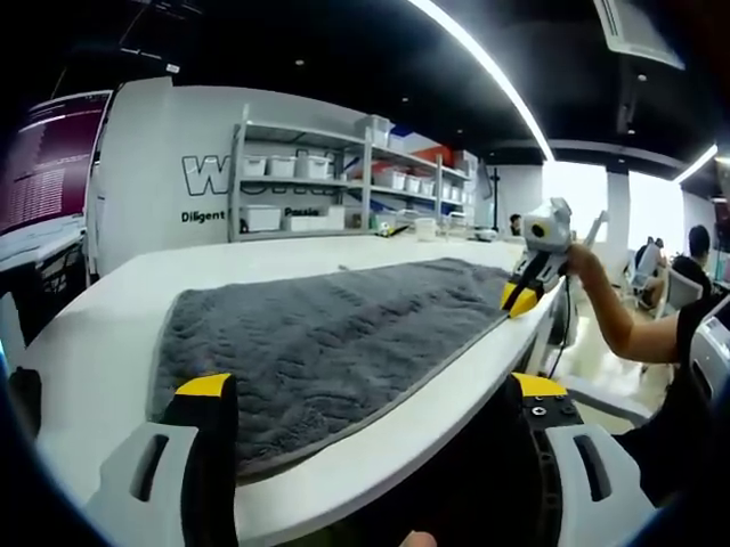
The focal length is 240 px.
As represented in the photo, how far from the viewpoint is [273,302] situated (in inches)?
11.90

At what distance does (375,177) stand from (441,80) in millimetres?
1791

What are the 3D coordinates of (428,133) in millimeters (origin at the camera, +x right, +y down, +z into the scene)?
(1182, -2797, 4223)

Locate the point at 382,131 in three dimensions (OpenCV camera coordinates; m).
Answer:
(0.172, -1.871, 2.834)

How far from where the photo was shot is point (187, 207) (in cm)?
202.2

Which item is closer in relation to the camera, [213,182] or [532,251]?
[532,251]

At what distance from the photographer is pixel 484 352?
210 mm

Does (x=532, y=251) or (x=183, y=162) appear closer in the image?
(x=532, y=251)

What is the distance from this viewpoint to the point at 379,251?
84.4 cm

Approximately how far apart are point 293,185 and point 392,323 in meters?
2.98

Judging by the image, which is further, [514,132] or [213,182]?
[514,132]

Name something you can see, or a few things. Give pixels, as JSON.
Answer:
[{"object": "desk", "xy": [114, 296]}]

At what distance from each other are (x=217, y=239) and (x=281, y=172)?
1051 millimetres

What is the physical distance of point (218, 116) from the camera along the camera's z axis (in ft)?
6.46

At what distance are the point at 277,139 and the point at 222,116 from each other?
31.04 inches

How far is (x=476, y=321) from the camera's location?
0.884ft

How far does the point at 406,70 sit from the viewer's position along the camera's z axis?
224.0 centimetres

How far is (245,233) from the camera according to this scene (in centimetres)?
223.8
